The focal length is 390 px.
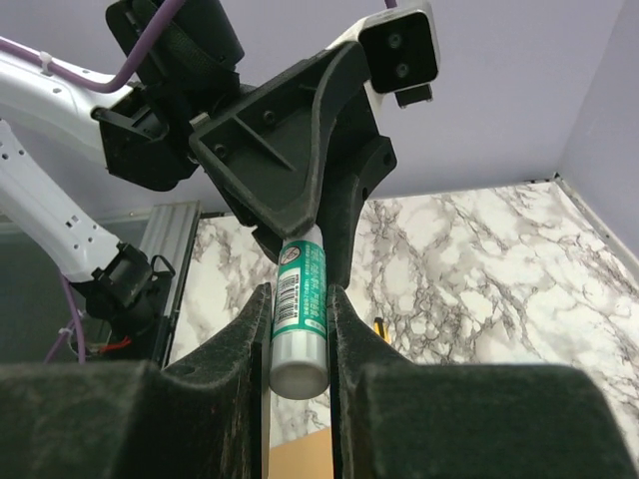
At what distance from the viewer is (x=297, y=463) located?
44.5cm

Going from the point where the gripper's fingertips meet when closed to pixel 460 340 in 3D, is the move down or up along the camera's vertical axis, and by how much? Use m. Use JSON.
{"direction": "down", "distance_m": 0.117}

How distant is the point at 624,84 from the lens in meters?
0.617

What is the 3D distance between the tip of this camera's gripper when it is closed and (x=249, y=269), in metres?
0.533

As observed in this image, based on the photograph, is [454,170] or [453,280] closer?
[453,280]

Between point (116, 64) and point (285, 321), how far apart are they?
2.162ft

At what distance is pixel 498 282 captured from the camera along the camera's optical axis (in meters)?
0.607

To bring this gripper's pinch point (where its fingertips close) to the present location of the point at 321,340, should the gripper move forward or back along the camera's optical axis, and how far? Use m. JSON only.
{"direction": "back", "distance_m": 0.032}

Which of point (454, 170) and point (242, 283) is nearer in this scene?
point (242, 283)

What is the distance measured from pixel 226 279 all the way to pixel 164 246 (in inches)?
6.26

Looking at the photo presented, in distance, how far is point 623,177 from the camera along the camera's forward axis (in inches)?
25.29

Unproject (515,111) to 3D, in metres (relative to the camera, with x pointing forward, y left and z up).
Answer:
(0.715, -0.356, 0.242)

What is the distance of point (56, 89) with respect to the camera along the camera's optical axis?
300 millimetres

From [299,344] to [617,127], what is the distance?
759mm

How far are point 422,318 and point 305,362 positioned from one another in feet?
1.622

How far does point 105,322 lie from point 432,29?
609 millimetres

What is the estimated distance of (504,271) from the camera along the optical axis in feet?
2.036

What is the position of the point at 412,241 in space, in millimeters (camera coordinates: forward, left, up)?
(683, -157, 1)

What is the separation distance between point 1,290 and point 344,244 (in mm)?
763

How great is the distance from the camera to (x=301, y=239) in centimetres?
15.3

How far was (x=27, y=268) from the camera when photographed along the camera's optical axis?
0.708m

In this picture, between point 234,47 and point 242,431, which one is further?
point 234,47

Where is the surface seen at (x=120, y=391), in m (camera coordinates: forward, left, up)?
(0.033, 0.017, -0.013)

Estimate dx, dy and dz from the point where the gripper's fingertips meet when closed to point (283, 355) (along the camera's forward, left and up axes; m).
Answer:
(-0.040, 0.005, -0.012)

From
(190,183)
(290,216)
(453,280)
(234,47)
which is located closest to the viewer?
(290,216)

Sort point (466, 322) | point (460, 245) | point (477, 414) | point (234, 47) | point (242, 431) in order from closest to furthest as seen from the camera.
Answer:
point (477, 414) < point (242, 431) < point (234, 47) < point (466, 322) < point (460, 245)

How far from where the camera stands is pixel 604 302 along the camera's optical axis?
0.566 meters
